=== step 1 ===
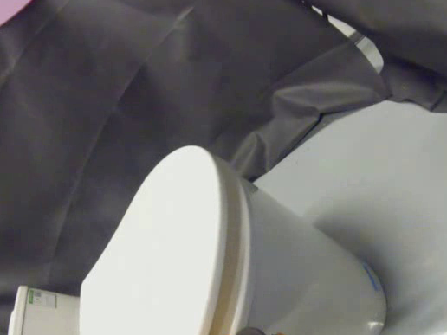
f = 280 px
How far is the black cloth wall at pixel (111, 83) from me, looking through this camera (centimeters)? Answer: The z-distance from the camera to the black cloth wall at pixel (111, 83) is 81.2 cm.
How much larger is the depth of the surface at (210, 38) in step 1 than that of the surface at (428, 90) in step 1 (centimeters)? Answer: The range offset of the surface at (210, 38) in step 1 beyond the surface at (428, 90) in step 1 is 25.5 cm.
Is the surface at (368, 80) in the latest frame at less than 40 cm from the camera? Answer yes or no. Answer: no
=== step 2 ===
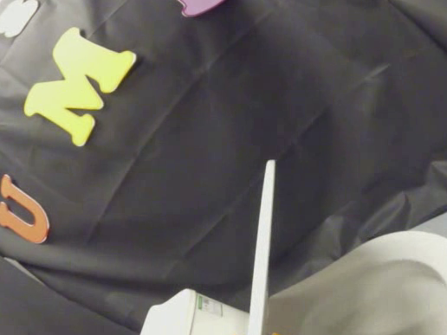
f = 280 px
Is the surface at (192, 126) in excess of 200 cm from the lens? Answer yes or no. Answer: no
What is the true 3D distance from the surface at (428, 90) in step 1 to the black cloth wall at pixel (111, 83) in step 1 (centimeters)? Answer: A straight line from the surface at (428, 90) in step 1 to the black cloth wall at pixel (111, 83) in step 1 would be 87.8 cm long.
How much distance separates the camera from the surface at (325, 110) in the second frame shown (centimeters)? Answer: Along the camera's viewing axis, the surface at (325, 110) in the second frame shown is 89.0 cm out.
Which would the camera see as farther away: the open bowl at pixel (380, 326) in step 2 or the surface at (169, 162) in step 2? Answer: Between the open bowl at pixel (380, 326) in step 2 and the surface at (169, 162) in step 2, the object deeper in the scene is the surface at (169, 162) in step 2.
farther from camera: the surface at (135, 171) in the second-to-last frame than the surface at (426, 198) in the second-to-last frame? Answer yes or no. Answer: yes
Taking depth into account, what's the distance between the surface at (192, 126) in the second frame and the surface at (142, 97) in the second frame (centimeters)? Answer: The Euclidean distance from the surface at (192, 126) in the second frame to the surface at (142, 97) in the second frame measures 20.5 cm.
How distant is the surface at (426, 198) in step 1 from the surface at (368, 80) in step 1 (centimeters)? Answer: Measured in 3D, the distance from the surface at (368, 80) in step 1 to the surface at (426, 198) in step 1 is 41.3 cm.
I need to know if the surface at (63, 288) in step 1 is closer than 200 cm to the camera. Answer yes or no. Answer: yes
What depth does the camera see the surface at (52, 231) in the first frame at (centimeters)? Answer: Seen from the camera, the surface at (52, 231) in the first frame lies at a depth of 91.5 cm.
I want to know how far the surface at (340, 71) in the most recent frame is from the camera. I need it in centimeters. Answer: The surface at (340, 71) in the most recent frame sits 81.3 cm from the camera.
